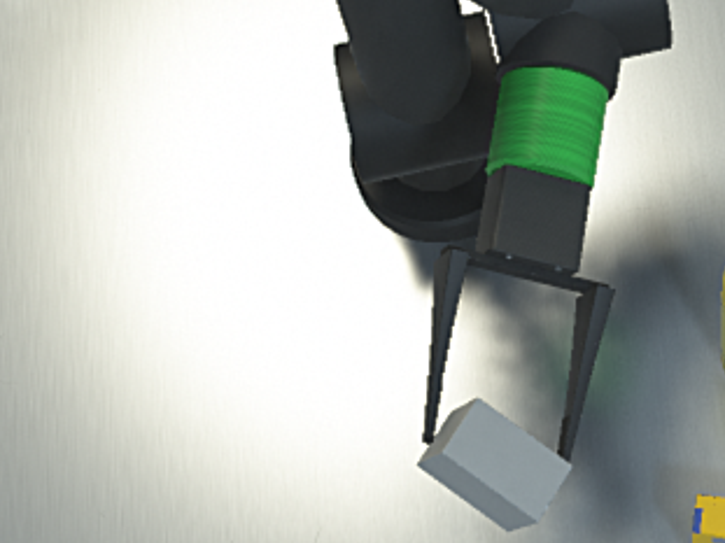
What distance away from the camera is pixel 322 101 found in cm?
165.8

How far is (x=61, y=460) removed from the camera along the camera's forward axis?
1567mm

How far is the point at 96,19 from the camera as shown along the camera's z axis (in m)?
1.72

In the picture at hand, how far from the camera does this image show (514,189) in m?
1.32

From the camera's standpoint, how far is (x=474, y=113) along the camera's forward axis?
4.810 feet

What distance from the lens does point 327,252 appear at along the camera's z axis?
1603 millimetres

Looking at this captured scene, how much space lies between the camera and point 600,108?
1.35 metres

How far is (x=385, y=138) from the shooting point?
147.3 centimetres

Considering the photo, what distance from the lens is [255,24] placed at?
1697 millimetres
